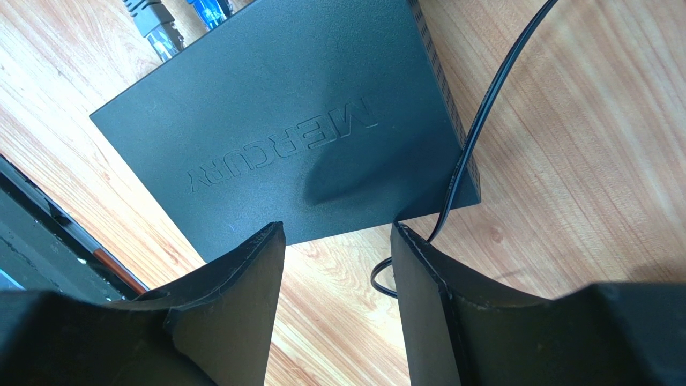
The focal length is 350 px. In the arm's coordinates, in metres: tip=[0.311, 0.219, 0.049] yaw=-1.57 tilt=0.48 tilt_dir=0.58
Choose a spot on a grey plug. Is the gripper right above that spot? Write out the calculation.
Grey plug: at (157, 32)
Going straight down, the gripper lands at: (341, 223)
Offset right in the picture ≈ -0.077 m
Offset up in the picture ≈ 0.078 m
Picture right, in the arm's axes = (cos(yaw), sin(yaw)) = (cos(-1.57), sin(-1.57)) = (0.001, -1.000)
Picture up, in the arm's axes = (-sin(yaw), cos(yaw)) = (1.000, 0.001)
Move = offset right × picture right + offset up × picture up = -0.077 × (0.001, -1.000) + 0.078 × (1.000, 0.001) = (0.078, 0.077) m
Goal = tip + move = (0.311, 0.219) + (0.078, 0.077) = (0.389, 0.296) m
Length of the move = √(0.078² + 0.077²) = 0.110 m
Lined up (within 0.02 m)? 0.110 ≥ 0.02, so no
